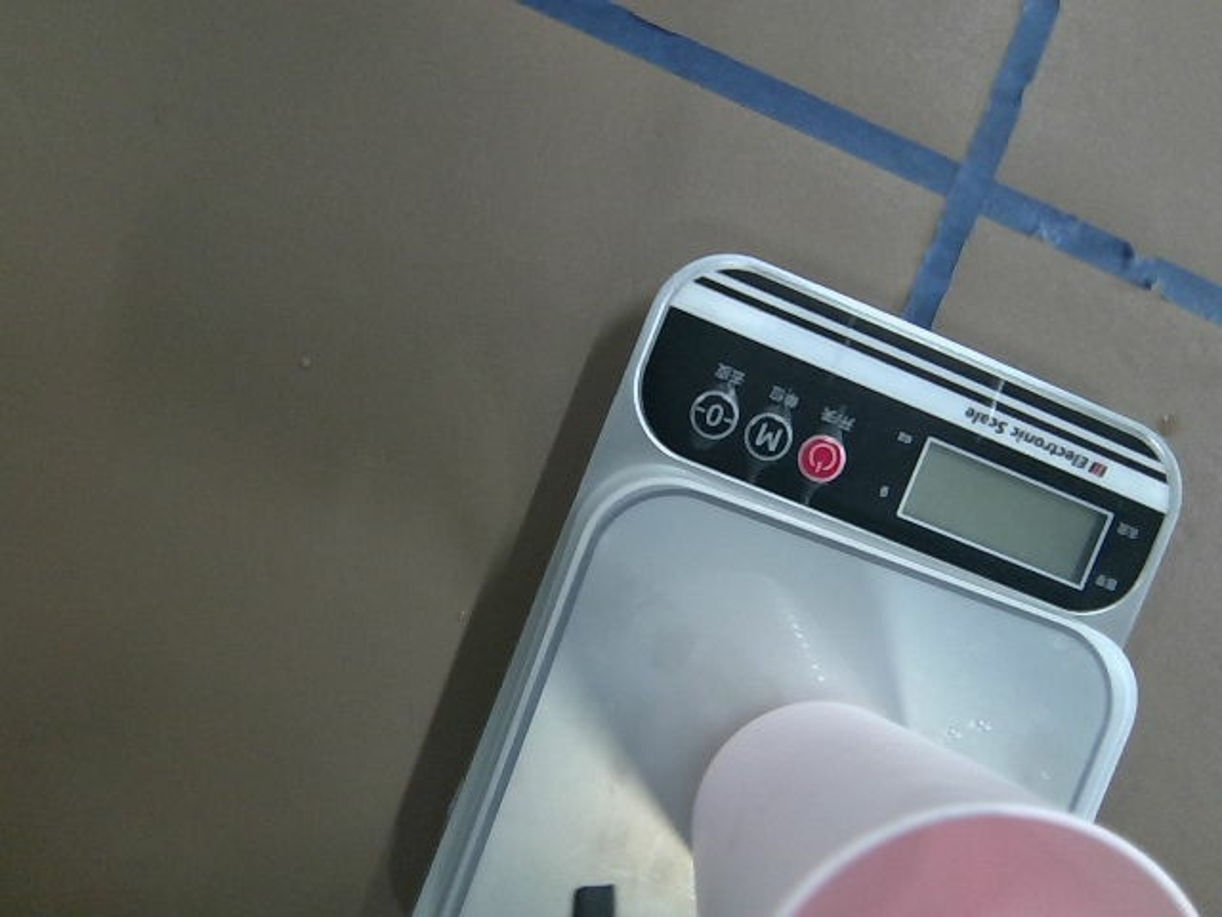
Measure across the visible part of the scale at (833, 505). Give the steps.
Actual size ≈ 15.1 cm
Edges: (549, 572), (1103, 793)
Apparent size = √((1103 − 549)² + (793 − 572)²) = 596 px
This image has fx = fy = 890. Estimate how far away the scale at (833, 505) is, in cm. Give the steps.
Depth = focal length × actual size / apparent size = 890 × 15.1 / 596 = 22.5 cm
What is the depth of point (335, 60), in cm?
22.0
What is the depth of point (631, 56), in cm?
22.7
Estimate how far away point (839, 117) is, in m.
0.23
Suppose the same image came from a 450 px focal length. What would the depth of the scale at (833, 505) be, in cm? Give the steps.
Depth = focal length × actual size / apparent size = 450 × 15.1 / 596 = 11.4 cm
